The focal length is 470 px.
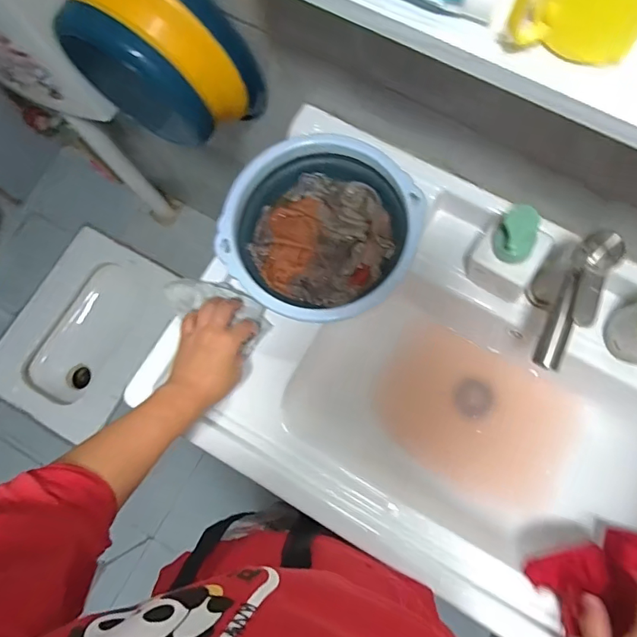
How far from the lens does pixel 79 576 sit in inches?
13.86

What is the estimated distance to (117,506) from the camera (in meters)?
0.423

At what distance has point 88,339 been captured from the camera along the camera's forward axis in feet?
5.141

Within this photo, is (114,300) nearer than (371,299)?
No

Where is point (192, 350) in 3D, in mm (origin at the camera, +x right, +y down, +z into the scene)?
(-136, 35, 528)

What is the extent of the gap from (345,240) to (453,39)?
311mm

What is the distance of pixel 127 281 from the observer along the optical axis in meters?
1.565

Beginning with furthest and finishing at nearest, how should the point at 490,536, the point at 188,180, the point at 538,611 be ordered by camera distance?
the point at 188,180
the point at 490,536
the point at 538,611

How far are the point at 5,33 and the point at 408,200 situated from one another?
70.5 centimetres

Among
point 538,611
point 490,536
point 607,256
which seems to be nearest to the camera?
point 607,256

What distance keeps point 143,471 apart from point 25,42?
0.742 metres

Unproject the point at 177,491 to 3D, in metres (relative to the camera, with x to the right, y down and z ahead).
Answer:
(-0.382, 0.479, 1.328)

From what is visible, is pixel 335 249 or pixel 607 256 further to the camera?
pixel 335 249

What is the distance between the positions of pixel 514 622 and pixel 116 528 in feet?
3.669

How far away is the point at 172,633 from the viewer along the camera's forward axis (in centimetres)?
25.9

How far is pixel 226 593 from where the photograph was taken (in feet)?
0.930

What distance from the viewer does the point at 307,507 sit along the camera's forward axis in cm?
55.3

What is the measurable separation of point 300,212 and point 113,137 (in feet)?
3.183

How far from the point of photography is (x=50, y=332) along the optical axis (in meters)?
1.553

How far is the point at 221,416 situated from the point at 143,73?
1.472 ft

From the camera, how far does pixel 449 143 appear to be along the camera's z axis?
72.4 cm

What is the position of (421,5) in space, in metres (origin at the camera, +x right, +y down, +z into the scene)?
(0.067, -0.199, 0.294)
